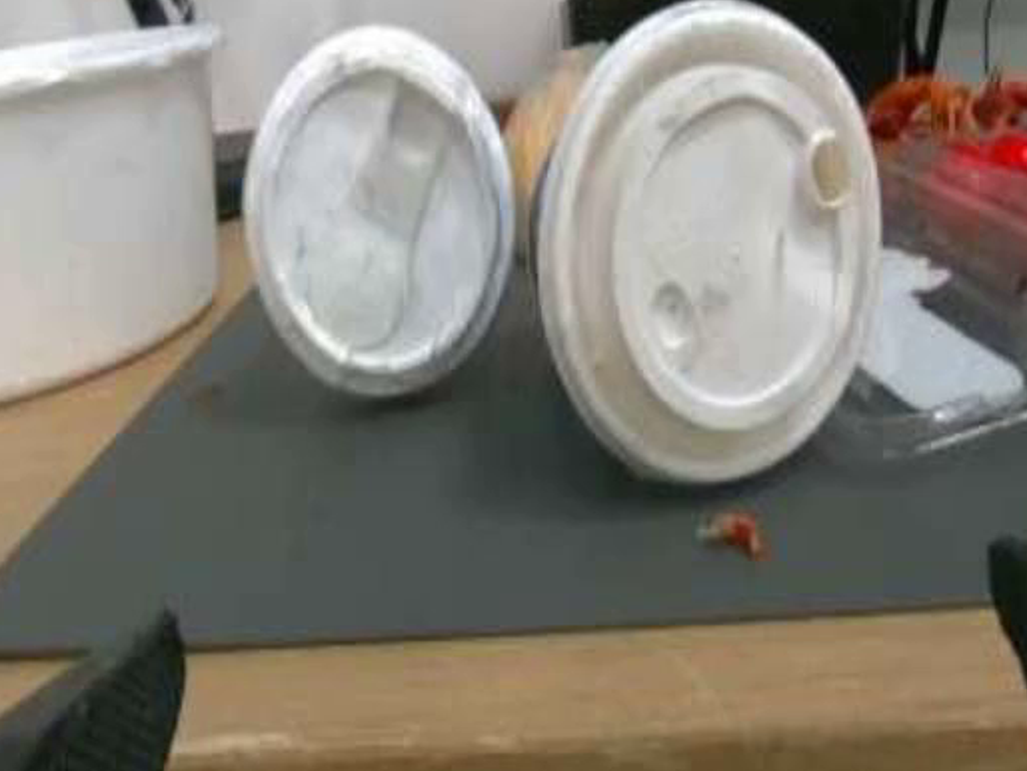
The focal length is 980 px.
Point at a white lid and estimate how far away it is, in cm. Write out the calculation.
Pixel: (710, 200)
Edges: (536, 240), (880, 240)
Size in the image = 880 - 536 = 344 px
Physical size ≈ 8.7 cm
Depth = focal length * physical size / size in the image = 980 * 8.7 / 344 = 24.8 cm
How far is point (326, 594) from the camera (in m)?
0.238
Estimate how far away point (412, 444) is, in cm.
29.9
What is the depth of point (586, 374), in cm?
23.4
